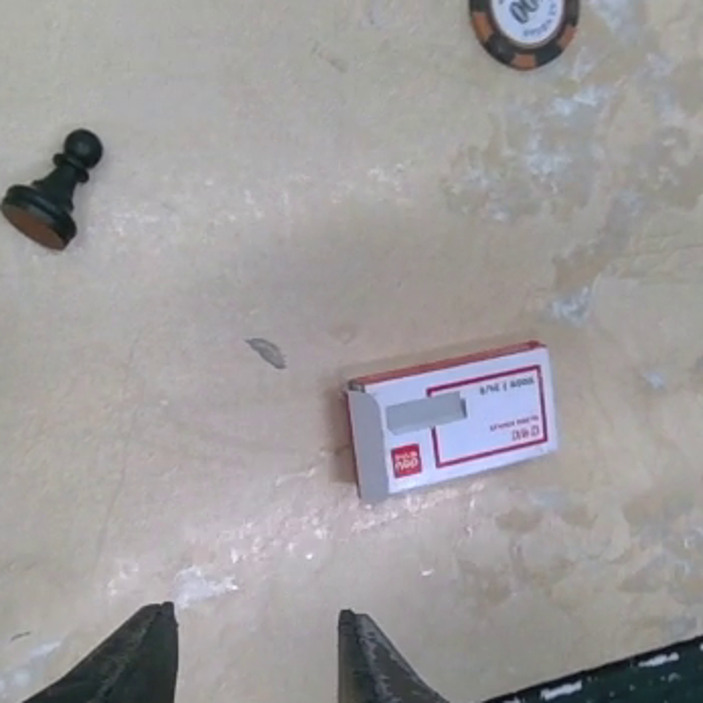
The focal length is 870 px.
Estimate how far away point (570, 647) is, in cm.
33.6
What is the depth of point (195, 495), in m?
0.277
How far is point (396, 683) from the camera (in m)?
0.106
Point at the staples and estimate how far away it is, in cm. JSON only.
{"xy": [424, 410], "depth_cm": 28.1}
